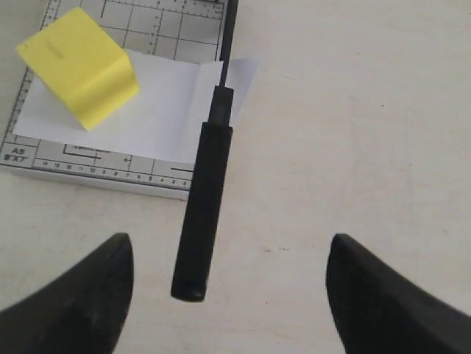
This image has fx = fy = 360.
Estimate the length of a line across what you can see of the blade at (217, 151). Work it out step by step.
True size: about 1.9 cm
Edges: (198, 148), (228, 154)
Size in the image = sqrt((228 - 198)^2 + (154 - 148)^2) = 31 px
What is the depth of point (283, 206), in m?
0.358
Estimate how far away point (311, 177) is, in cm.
37.0
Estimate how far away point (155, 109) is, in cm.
33.7
